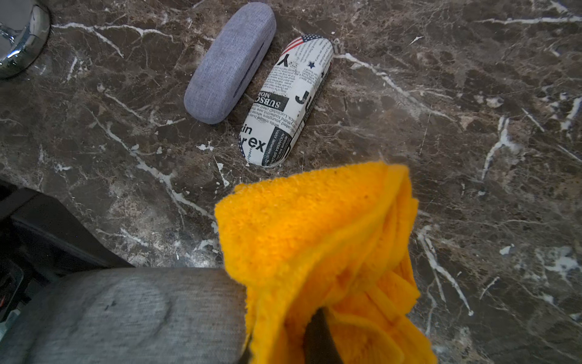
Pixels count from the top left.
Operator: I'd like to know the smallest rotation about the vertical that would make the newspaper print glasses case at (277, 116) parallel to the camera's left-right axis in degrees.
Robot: Roughly 62 degrees
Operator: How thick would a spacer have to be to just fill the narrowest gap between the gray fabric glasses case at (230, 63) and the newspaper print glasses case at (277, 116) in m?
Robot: Roughly 0.03 m
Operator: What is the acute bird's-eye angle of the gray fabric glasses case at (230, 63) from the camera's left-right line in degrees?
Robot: Roughly 60 degrees
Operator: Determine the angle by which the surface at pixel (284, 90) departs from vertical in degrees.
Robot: Roughly 77 degrees
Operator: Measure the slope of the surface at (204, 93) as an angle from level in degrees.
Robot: Roughly 7 degrees
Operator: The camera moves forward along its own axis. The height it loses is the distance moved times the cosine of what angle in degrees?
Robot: Roughly 13 degrees
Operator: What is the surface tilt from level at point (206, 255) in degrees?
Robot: Roughly 0 degrees
